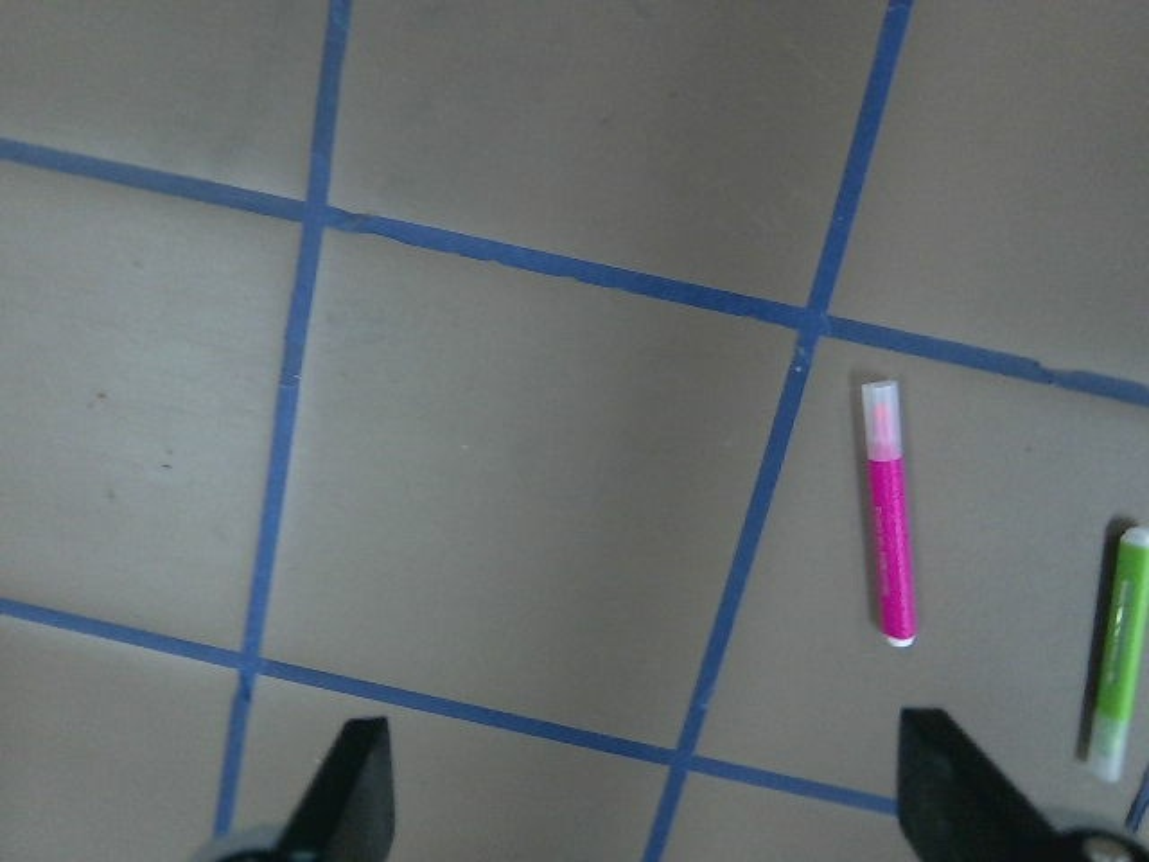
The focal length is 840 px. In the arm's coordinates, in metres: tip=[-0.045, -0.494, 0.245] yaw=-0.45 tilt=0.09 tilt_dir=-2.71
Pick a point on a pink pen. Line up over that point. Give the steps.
Pink pen: at (880, 395)
Going straight down, the gripper lands at: (631, 458)
Offset right in the image: about 0.115 m
Offset up in the image: about 0.030 m
Image right, in the arm's axes = (cos(yaw), sin(yaw)) = (cos(-0.45), sin(-0.45)) = (0.900, -0.435)
Image up, in the arm's axes = (-sin(yaw), cos(yaw)) = (0.435, 0.900)
Move = offset right * image right + offset up * image up = 0.115 * (0.900, -0.435) + 0.030 * (0.435, 0.900) = (0.117, -0.023) m
Target = tip + move = (-0.045, -0.494) + (0.117, -0.023) = (0.072, -0.517) m
Length of the move = sqrt(0.117^2 + (-0.023)^2) = 0.119 m
Lined up to begin with (within 0.02 m)? 0.119 >= 0.02, so no
